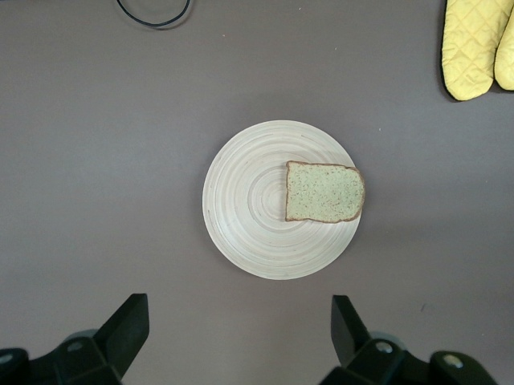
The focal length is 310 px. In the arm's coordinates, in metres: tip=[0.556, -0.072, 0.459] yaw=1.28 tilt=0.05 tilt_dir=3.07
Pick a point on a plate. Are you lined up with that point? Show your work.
Plate: pixel (249, 228)
Where the gripper would land: (257, 217)
Error right in the image ≈ -0.016 m
Error up in the image ≈ -0.021 m
Image right, in the arm's axes = (cos(yaw), sin(yaw)) = (cos(1.28), sin(1.28)) = (0.287, 0.958)
Image up, in the arm's axes = (-sin(yaw), cos(yaw)) = (-0.958, 0.287)
Move = error right × image right + error up × image up = -0.016 × (0.287, 0.958) + (-0.021) × (-0.958, 0.287) = (0.016, -0.021) m
New position = tip + move = (0.556, -0.072) + (0.016, -0.021) = (0.572, -0.093) m
Length of the move = √(0.016² + (-0.021)²) = 0.026 m
Lined up (within 0.02 m)? 0.026 ≥ 0.02, so no
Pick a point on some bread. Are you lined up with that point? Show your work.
Bread: pixel (325, 192)
Where the gripper would land: (257, 217)
Error right in the image ≈ 0.129 m
Error up in the image ≈ 0.048 m
Image right, in the arm's axes = (cos(yaw), sin(yaw)) = (cos(1.28), sin(1.28)) = (0.287, 0.958)
Image up, in the arm's axes = (-sin(yaw), cos(yaw)) = (-0.958, 0.287)
Move = error right × image right + error up × image up = 0.129 × (0.287, 0.958) + 0.048 × (-0.958, 0.287) = (-0.009, 0.137) m
New position = tip + move = (0.556, -0.072) + (-0.009, 0.137) = (0.547, 0.065) m
Length of the move = √((-0.009)² + 0.137²) = 0.137 m
Lined up (within 0.02 m)? 0.137 ≥ 0.02, so no
